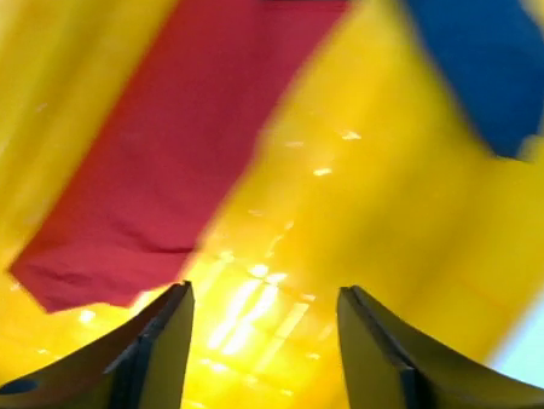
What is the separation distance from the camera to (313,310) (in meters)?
0.258

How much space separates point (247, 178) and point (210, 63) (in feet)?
0.197

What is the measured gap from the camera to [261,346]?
0.257 m

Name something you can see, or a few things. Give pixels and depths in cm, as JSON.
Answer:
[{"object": "napkin", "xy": [160, 154], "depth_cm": 19.0}]

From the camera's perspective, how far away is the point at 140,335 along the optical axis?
99 mm

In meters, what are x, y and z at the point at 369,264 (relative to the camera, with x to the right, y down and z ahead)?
(0.053, 0.033, 0.257)

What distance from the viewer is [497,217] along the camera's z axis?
0.801ft

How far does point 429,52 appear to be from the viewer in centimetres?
21.9

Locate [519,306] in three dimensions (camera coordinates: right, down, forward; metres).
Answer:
(0.117, 0.048, 0.219)

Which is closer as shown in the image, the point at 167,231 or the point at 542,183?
the point at 167,231

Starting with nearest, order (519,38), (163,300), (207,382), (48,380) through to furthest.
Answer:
1. (48,380)
2. (163,300)
3. (519,38)
4. (207,382)

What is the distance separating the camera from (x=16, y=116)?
19.3cm

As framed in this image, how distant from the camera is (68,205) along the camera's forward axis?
191 mm

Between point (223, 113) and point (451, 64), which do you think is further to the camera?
point (451, 64)

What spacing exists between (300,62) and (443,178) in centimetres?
10.9

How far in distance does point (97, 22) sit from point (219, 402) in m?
0.199

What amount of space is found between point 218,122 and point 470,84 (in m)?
0.119

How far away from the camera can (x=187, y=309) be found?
0.460 feet
